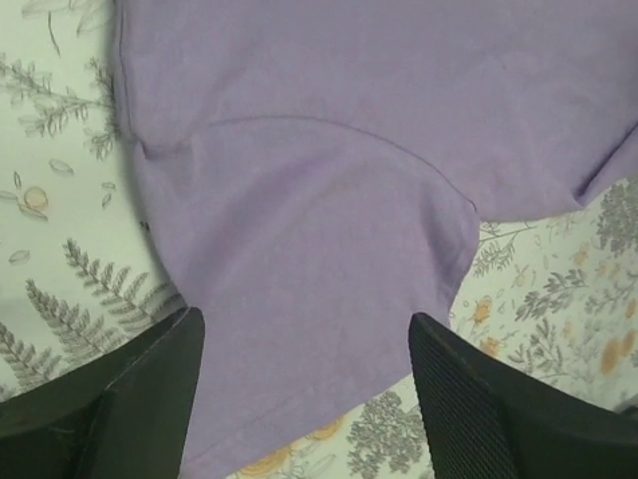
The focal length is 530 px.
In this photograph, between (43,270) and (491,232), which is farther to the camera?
(491,232)

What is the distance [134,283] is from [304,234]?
0.277 feet

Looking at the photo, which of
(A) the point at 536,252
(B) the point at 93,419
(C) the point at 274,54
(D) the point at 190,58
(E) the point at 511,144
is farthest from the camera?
(A) the point at 536,252

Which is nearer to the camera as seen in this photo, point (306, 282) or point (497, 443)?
point (497, 443)

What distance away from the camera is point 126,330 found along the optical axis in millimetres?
210

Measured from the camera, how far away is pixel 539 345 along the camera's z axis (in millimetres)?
425

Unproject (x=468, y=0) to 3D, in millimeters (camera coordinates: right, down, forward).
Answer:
(85, -135, 303)

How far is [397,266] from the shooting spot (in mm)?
302

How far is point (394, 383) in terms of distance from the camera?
12.56 inches

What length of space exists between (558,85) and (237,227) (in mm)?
271

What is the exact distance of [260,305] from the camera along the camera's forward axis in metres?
0.247

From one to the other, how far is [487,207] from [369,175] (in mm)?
111

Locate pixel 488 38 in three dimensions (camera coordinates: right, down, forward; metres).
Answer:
(0.101, -0.120, 0.319)

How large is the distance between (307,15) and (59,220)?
138mm

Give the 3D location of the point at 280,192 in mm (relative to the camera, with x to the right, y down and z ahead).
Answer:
(-18, -21, 244)

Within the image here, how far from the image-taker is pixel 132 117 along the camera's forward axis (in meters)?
0.191

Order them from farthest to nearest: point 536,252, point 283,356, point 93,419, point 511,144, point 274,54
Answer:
point 536,252
point 511,144
point 283,356
point 274,54
point 93,419

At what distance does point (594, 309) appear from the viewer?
0.480 metres

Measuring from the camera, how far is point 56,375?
0.642ft

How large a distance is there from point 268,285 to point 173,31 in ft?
0.379

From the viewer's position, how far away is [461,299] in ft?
1.150

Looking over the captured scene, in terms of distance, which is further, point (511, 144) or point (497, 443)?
point (511, 144)

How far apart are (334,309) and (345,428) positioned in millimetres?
76
